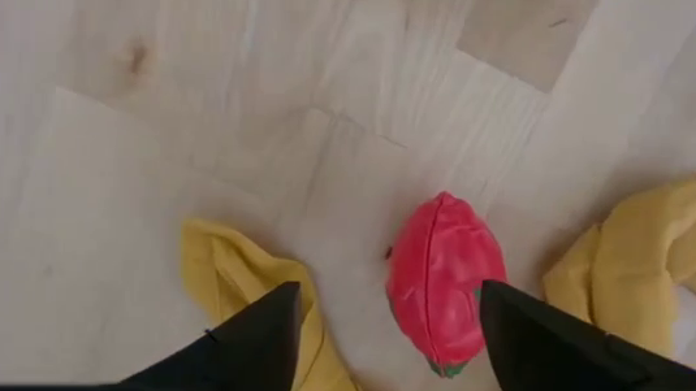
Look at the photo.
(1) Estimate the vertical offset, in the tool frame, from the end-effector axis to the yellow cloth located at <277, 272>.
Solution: down by 2.7 cm
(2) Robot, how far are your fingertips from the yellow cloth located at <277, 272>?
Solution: 8.3 cm
